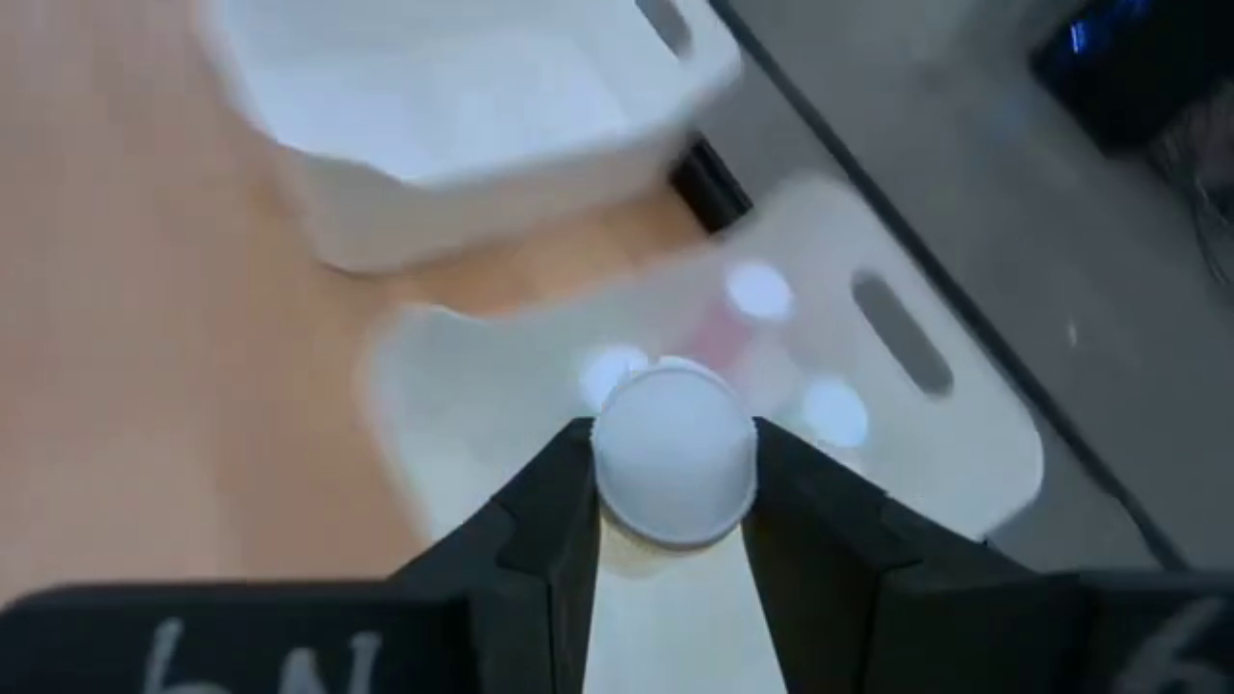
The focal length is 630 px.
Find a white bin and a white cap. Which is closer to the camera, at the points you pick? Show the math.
White bin: at (473, 116), depth ≈ 31.7 cm
White cap: at (675, 436), depth ≈ 9.4 cm
Comparison: 9.4 < 31.7
Closer to the camera: white cap
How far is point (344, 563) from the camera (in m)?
0.211
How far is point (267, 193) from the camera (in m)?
0.269
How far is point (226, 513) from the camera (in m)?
0.208
